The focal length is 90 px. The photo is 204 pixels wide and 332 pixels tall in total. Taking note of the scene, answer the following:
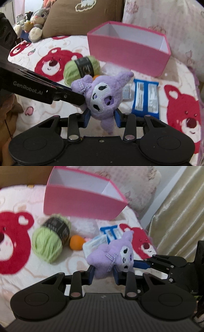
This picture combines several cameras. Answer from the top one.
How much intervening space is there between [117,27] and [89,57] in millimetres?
262

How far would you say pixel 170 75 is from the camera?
294mm

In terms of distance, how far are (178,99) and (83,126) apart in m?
0.30

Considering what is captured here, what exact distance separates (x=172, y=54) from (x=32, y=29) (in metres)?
0.96

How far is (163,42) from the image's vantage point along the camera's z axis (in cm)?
31.3

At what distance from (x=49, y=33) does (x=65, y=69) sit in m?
0.56

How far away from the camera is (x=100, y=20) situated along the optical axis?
16.14 inches

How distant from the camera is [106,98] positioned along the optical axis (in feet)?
0.40

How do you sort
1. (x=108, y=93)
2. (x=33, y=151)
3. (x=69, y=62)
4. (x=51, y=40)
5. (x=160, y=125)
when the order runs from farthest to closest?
1. (x=51, y=40)
2. (x=69, y=62)
3. (x=108, y=93)
4. (x=160, y=125)
5. (x=33, y=151)

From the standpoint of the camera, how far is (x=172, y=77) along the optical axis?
0.945 ft

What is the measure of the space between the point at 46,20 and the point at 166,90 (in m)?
0.91

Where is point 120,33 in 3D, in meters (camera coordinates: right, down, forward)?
(0.096, -0.272, 0.411)

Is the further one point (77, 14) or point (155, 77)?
point (77, 14)

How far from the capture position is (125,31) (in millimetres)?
394

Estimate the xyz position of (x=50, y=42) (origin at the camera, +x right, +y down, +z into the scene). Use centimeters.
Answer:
(-34.8, -31.2, 52.8)

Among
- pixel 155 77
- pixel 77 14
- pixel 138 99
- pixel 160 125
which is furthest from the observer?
pixel 77 14

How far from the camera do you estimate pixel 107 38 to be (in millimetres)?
266

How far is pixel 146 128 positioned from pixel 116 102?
5.8 centimetres

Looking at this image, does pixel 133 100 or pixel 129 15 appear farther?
pixel 129 15

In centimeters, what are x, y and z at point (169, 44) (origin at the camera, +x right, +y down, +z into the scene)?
(32.6, -20.9, 33.3)

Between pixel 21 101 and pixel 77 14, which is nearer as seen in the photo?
pixel 21 101

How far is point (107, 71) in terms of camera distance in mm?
297

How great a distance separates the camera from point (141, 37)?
1.261 feet
